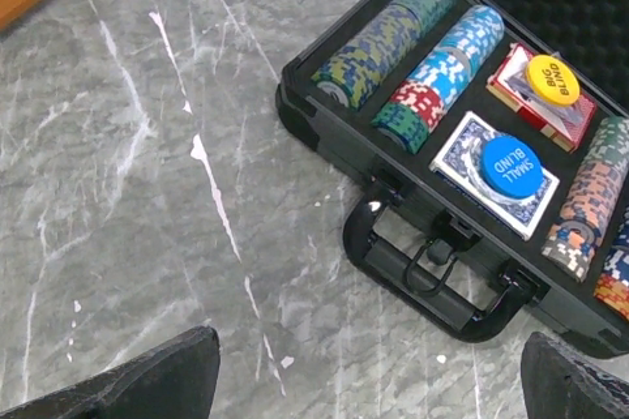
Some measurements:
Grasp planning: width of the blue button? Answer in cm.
5.0 cm
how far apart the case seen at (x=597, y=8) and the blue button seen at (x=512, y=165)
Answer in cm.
22.2 cm
